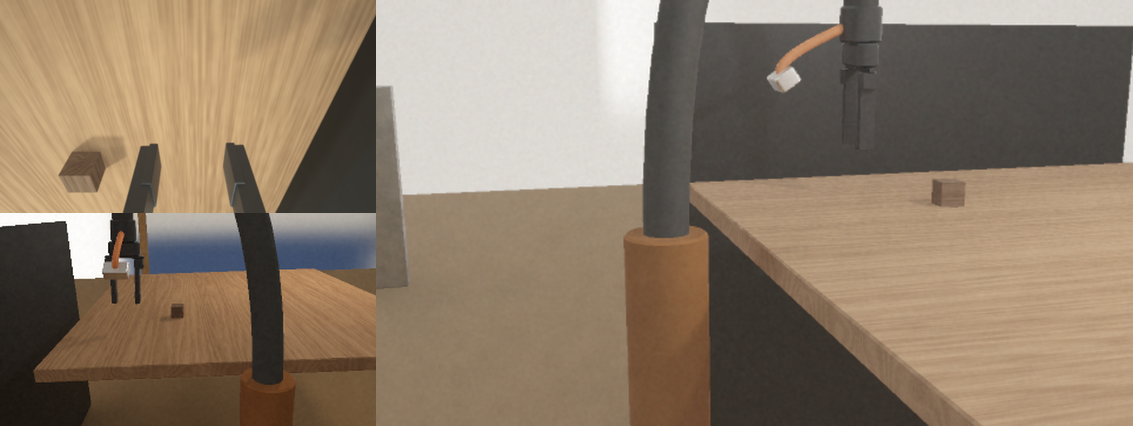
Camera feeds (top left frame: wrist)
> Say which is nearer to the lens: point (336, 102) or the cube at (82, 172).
Going with the cube at (82, 172).
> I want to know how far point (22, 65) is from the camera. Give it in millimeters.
Its depth is about 161 millimeters.
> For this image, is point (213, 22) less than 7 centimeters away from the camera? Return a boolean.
False
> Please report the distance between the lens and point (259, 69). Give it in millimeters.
I'd say 176 millimeters.
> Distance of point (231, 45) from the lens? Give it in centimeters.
16.1 centimeters, roughly.
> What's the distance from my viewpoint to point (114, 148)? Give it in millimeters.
I'd say 227 millimeters.
